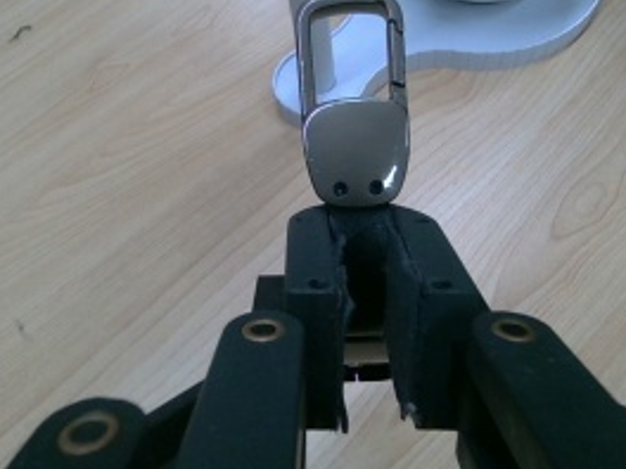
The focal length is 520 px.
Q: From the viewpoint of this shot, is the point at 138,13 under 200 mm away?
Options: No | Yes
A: No
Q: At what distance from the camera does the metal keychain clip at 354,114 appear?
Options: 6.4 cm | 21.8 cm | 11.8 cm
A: 11.8 cm
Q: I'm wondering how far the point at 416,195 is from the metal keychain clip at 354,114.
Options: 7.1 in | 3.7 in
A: 7.1 in
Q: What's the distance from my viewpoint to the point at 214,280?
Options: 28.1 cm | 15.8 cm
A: 28.1 cm
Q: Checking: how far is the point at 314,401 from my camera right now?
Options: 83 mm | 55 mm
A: 83 mm
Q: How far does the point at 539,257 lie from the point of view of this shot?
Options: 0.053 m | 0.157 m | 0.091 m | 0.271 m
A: 0.271 m
